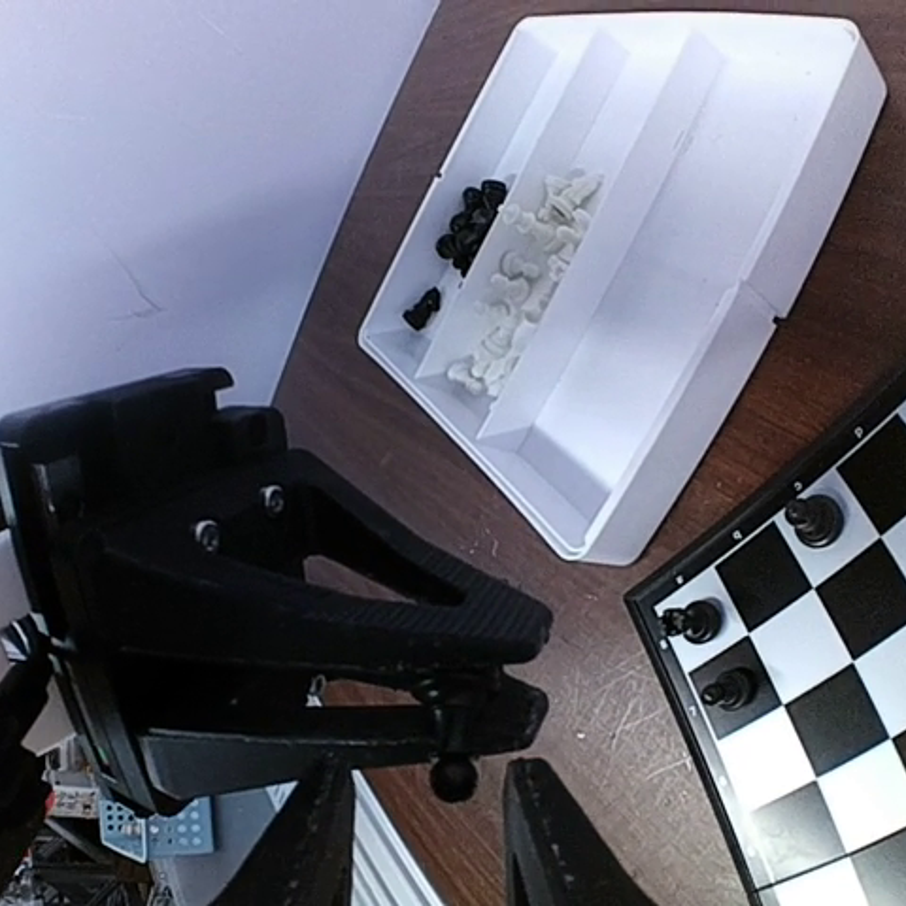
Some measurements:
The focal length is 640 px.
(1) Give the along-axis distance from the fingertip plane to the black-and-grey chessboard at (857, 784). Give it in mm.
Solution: 42
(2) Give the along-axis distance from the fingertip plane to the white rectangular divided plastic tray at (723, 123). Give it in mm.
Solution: 263
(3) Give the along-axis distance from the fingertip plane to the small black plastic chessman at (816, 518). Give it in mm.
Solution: 106
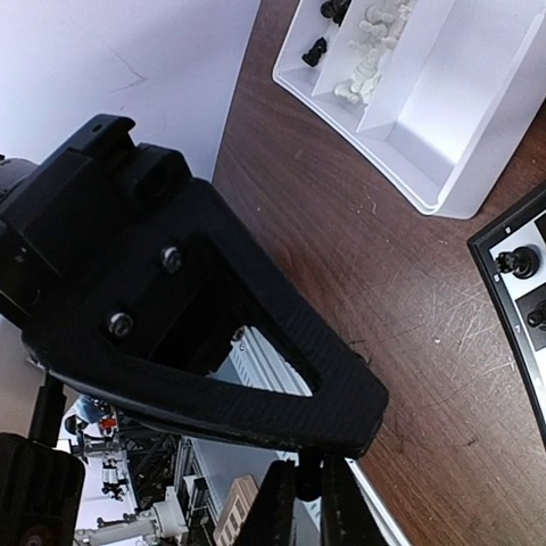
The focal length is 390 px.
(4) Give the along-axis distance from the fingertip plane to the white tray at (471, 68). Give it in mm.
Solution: 193
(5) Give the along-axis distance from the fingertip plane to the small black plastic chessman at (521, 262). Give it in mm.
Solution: 102
